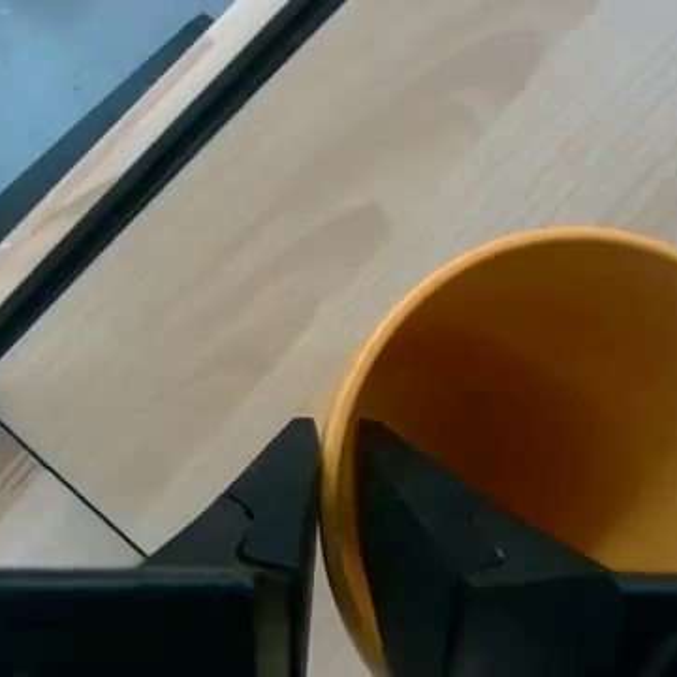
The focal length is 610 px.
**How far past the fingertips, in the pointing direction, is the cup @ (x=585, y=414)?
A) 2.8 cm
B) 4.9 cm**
A)

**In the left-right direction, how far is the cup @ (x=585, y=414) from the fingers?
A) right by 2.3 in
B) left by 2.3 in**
A)

